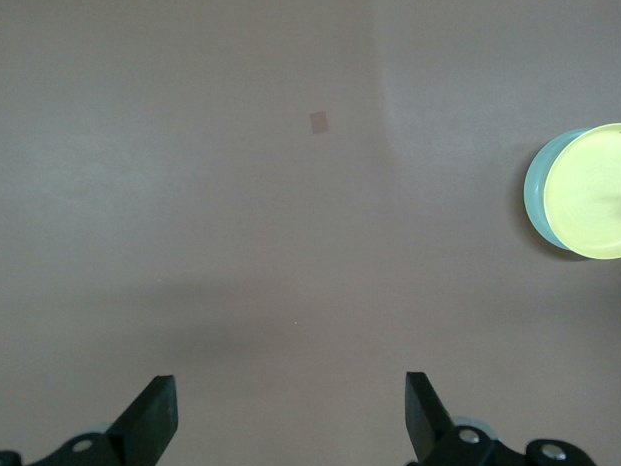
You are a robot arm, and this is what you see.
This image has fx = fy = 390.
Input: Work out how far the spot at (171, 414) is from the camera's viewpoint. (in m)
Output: 0.146 meters
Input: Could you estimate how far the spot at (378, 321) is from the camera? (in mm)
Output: 595 millimeters
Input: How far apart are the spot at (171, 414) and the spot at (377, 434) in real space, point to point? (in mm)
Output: 556 millimeters
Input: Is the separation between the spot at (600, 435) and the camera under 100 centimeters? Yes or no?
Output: Yes
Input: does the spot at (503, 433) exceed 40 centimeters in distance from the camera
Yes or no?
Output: Yes
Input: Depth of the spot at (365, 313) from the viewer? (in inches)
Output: 23.4 inches
